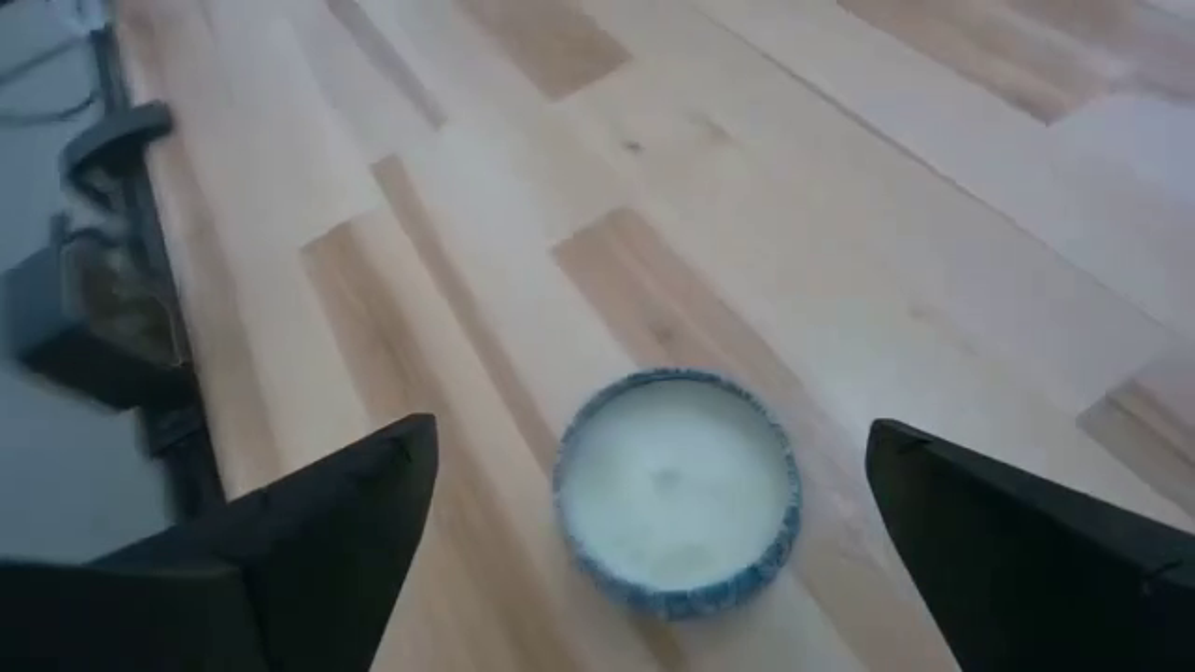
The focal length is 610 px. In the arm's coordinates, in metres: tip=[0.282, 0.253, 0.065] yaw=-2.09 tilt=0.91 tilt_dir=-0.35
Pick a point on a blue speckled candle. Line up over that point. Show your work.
Blue speckled candle: pixel (674, 475)
Where the gripper would land: (692, 535)
Error right in the image ≈ -0.001 m
Error up in the image ≈ 0.011 m
Image right, in the arm's axes = (cos(yaw), sin(yaw)) = (cos(-2.09), sin(-2.09)) = (-0.496, -0.868)
Image up, in the arm's axes = (-sin(yaw), cos(yaw)) = (0.868, -0.496)
Move = error right × image right + error up × image up = -0.001 × (-0.496, -0.868) + 0.011 × (0.868, -0.496) = (0.010, -0.005) m
New position = tip + move = (0.282, 0.253) + (0.010, -0.005) = (0.292, 0.248) m
Length of the move = √(0.010² + (-0.005)²) = 0.011 m
Lined up before moving (within 0.02 m)? 0.011 < 0.02, so yes
